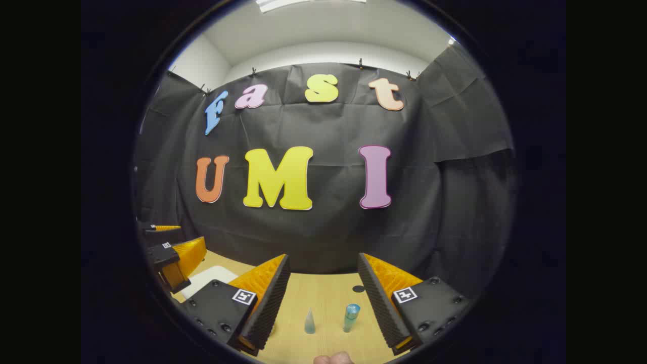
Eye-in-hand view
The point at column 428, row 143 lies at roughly 819 millimetres from the camera.
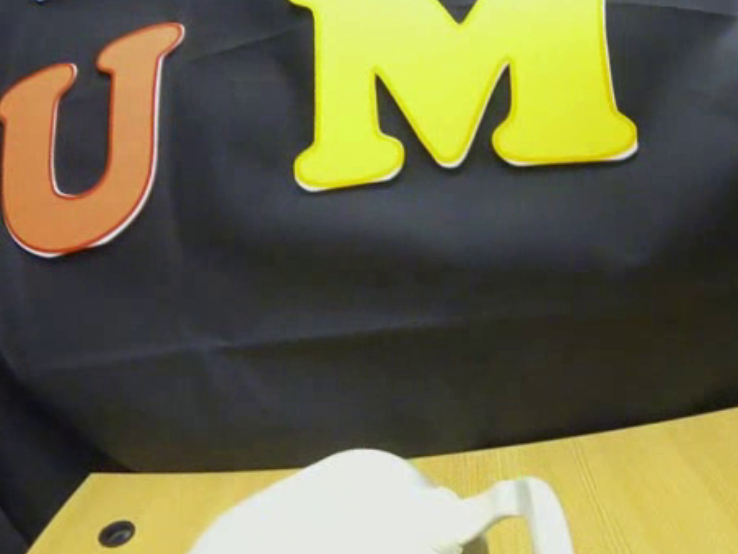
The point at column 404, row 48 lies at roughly 501 millimetres from the camera.
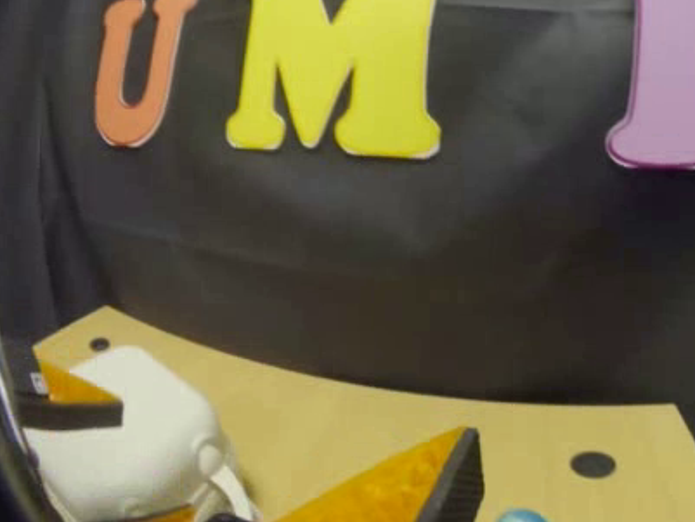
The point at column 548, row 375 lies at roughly 726 millimetres from the camera.
